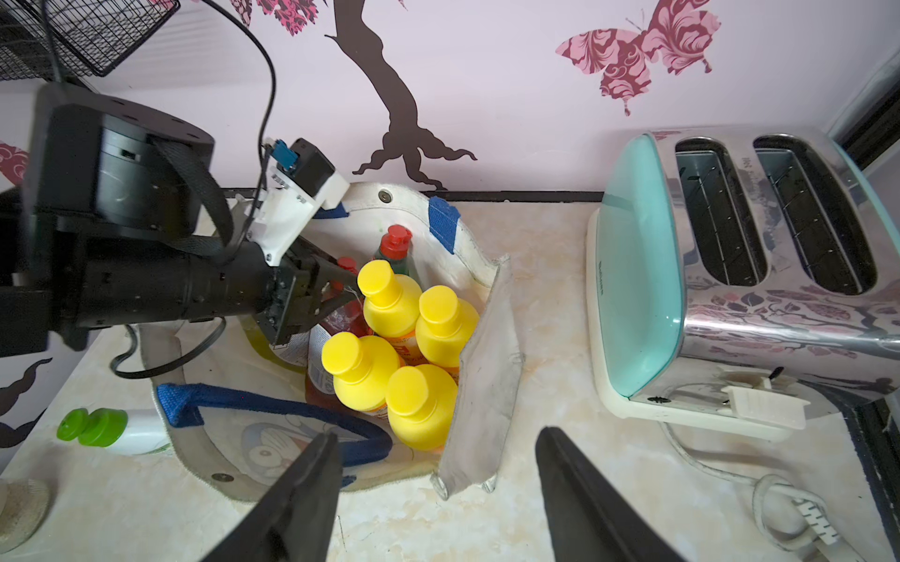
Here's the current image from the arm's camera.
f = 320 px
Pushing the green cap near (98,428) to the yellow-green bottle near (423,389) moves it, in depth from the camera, closer
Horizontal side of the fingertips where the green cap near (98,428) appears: left
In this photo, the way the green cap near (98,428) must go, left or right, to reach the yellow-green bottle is right.
